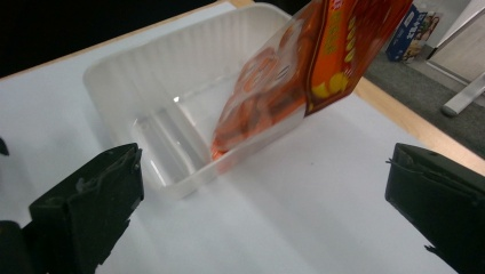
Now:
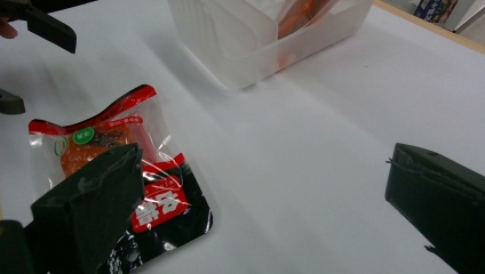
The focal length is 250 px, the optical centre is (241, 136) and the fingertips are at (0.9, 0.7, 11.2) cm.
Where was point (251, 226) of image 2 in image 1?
out of view
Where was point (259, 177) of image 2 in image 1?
out of view
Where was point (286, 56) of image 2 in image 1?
[228, 163]
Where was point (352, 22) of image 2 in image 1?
[295, 121]
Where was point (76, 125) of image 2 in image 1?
out of view
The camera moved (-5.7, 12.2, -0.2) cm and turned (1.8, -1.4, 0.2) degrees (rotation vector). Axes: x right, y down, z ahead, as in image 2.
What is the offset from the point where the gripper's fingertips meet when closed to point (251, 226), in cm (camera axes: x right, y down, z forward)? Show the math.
Same point in image 1: out of view, so can't triangulate
Depth ≈ 18.5 cm
Right of the camera = (x − centre x) × depth ÷ focal length = (251 − 241) × 18.5 ÷ 250 = 0.7 cm
Down from the camera = (y − centre y) × depth ÷ focal length = (226 − 136) × 18.5 ÷ 250 = 6.7 cm
Offset = (right, down, depth) − fingertips = (0.7, 6.7, 18.5) − (0.9, 0.7, 11.2) = (-0.2, 6.0, 7.3) cm
Between the fingers? no
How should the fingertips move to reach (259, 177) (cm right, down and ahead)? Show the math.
Same point in image 1: out of view, so can't triangulate
Depth ≈ 20.9 cm
Right of the camera = (x − centre x) × depth ÷ focal length = (259 − 241) × 20.9 ÷ 250 = 1.5 cm
Down from the camera = (y − centre y) × depth ÷ focal length = (177 − 136) × 20.9 ÷ 250 = 3.4 cm
Offset = (right, down, depth) − fingertips = (1.5, 3.4, 20.9) − (0.9, 0.7, 11.2) = (0.6, 2.7, 9.7) cm
Between the fingers? no
